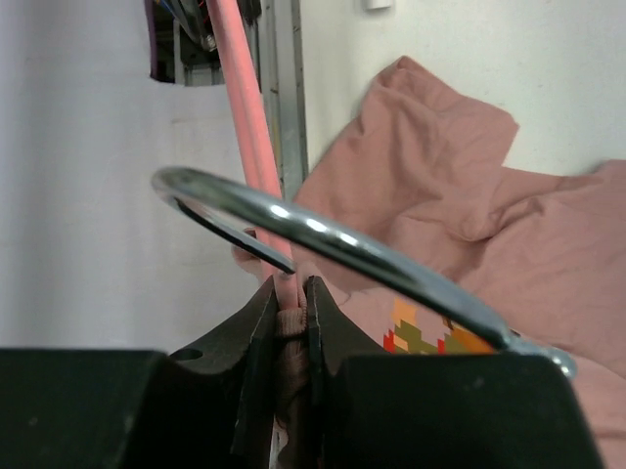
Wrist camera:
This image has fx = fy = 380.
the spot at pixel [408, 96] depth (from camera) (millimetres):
397
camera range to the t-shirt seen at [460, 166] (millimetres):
388
